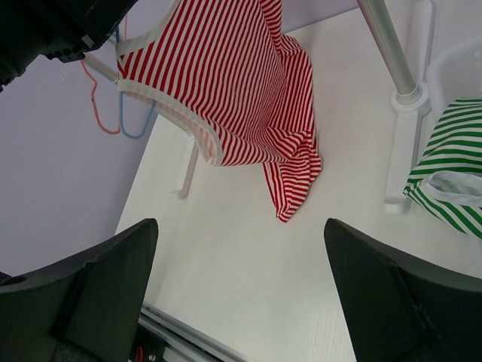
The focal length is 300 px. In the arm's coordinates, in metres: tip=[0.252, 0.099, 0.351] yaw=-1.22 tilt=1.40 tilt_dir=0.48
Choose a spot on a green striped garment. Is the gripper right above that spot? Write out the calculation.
Green striped garment: at (454, 147)
Going straight down, the gripper lands at: (397, 293)
Error right in the picture ≈ 0.110 m
Error up in the picture ≈ 0.113 m
Picture right, in the arm's axes = (cos(yaw), sin(yaw)) = (cos(-1.22), sin(-1.22)) = (0.344, -0.939)
Picture up, in the arm's axes = (-sin(yaw), cos(yaw)) = (0.939, 0.344)
Move = error right × picture right + error up × picture up = 0.110 × (0.344, -0.939) + 0.113 × (0.939, 0.344) = (0.144, -0.064) m
New position = tip + move = (0.252, 0.099) + (0.144, -0.064) = (0.396, 0.035) m
Distance to move = √(0.144² + (-0.064)²) = 0.158 m
Lined up (within 0.02 m)? 0.158 ≥ 0.02, so no
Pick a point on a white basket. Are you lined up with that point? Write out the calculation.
White basket: at (454, 75)
Going straight down, the gripper lands at: (397, 293)
Error right in the picture ≈ 0.140 m
Error up in the picture ≈ 0.232 m
Picture right, in the arm's axes = (cos(yaw), sin(yaw)) = (cos(-1.22), sin(-1.22)) = (0.344, -0.939)
Picture up, in the arm's axes = (-sin(yaw), cos(yaw)) = (0.939, 0.344)
Move = error right × picture right + error up × picture up = 0.140 × (0.344, -0.939) + 0.232 × (0.939, 0.344) = (0.266, -0.052) m
New position = tip + move = (0.252, 0.099) + (0.266, -0.052) = (0.518, 0.047) m
Distance to move = √(0.266² + (-0.052)²) = 0.271 m
Lined up (within 0.02 m)? 0.271 ≥ 0.02, so no
